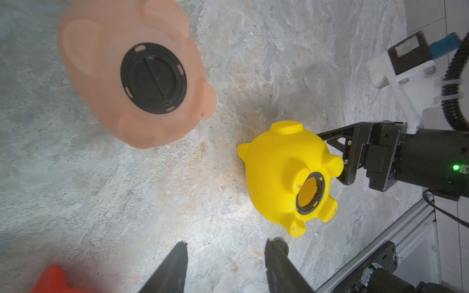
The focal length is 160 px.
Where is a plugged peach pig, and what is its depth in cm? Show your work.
Pixel: (137, 74)
Edges: (76, 89), (195, 44)
Apparent size = √((195 - 76)² + (89 - 44)²) = 127 px
True size ≈ 8.4 cm
Distance = focal length × true size / apparent size = 160 × 8.4 / 127 = 10.6 cm
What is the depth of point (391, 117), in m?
0.379
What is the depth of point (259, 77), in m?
0.246
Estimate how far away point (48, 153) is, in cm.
16.4
